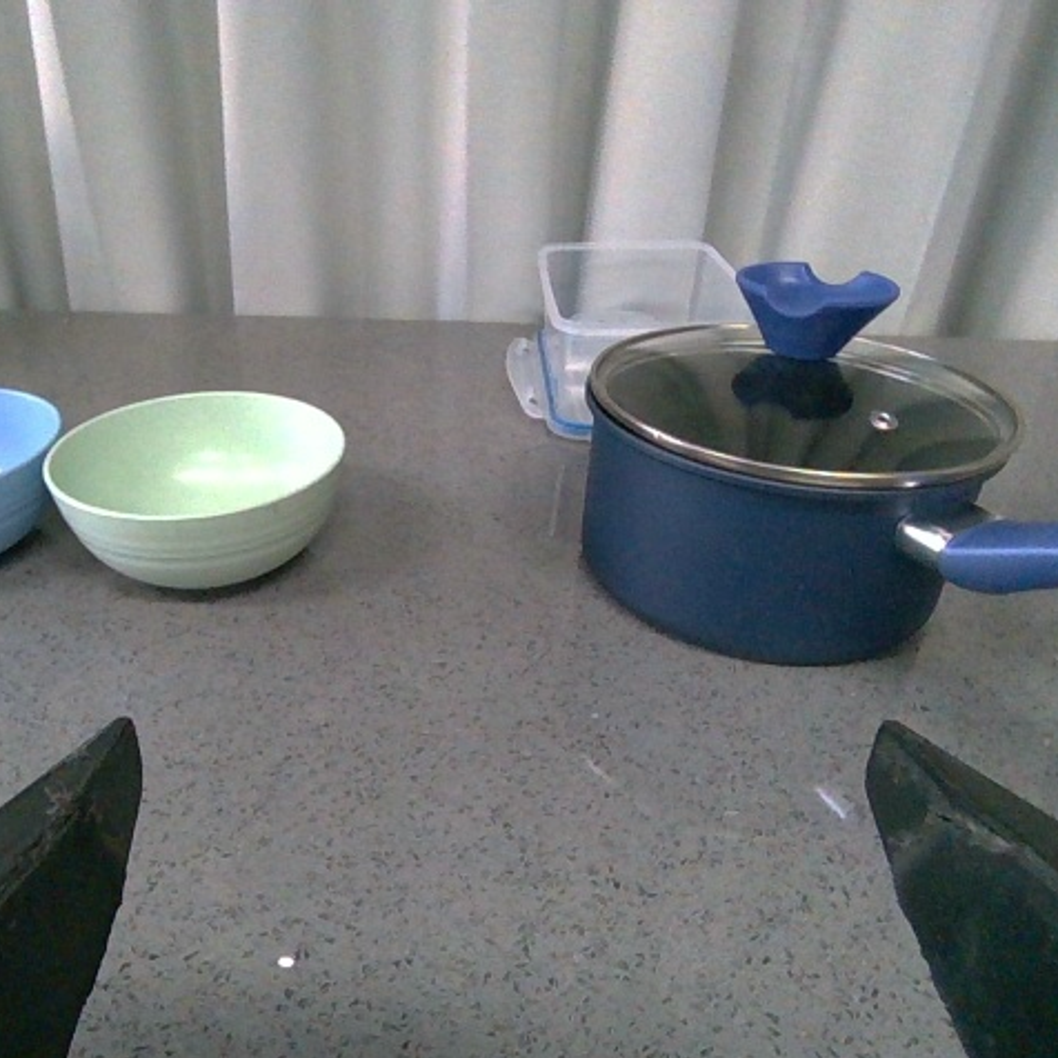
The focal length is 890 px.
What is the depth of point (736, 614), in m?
0.350
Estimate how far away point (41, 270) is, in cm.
78.5
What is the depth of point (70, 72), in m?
0.674
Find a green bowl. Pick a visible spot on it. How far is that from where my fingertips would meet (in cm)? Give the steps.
Where the fingertips would meet: at (483, 742), depth ≈ 10.0 cm
Green bowl: at (194, 490), depth ≈ 45.9 cm
Ahead = object depth - fingertip depth = 45.9 - 10.0 = 35.9 cm
Right of the fingertips ≈ -12.2 cm
Down from the fingertips ≈ -5.0 cm
Distance = √(ahead² + right² + down²) = √(35.9² + (-12.2)² + (-5.0)²) = 38.2 cm
